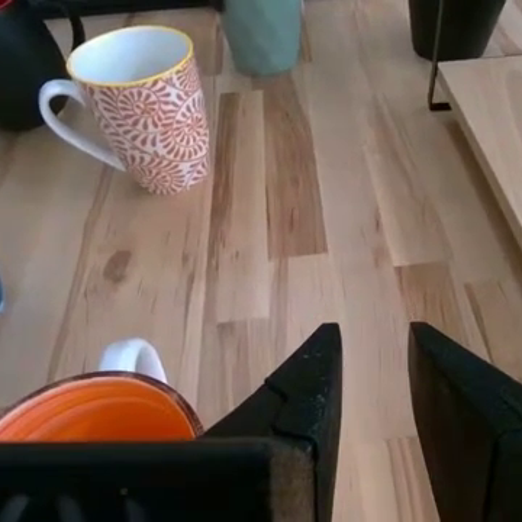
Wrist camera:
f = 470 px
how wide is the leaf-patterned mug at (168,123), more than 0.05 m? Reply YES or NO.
YES.
